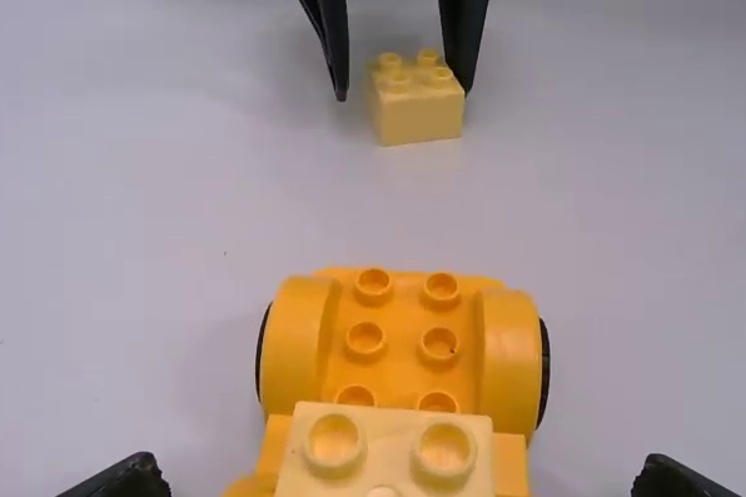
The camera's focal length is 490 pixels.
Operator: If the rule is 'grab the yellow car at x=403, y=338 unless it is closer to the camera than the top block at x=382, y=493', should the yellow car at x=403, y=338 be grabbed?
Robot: Yes
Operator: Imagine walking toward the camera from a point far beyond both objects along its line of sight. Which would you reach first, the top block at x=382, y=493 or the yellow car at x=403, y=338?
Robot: The yellow car
